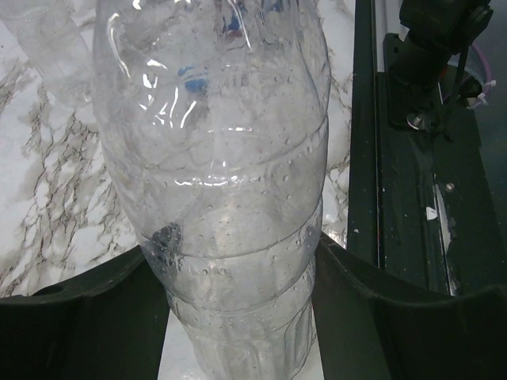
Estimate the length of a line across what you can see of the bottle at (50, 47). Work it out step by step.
Actual size ≈ 6.3 cm
Opposite edges: (30, 61), (78, 30)
Size in the image = sqrt((78 - 30)^2 + (61 - 30)^2) = 57 px
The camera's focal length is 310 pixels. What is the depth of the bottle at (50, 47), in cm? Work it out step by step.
Distance = focal length * actual size / size in the image = 310 * 6.3 / 57 = 34.3 cm
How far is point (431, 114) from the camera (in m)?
0.404
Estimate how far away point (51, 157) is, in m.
0.361
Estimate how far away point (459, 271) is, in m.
0.302
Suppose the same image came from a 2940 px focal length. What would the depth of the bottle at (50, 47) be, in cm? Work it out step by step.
Distance = focal length * actual size / size in the image = 2940 * 6.3 / 57 = 324.9 cm
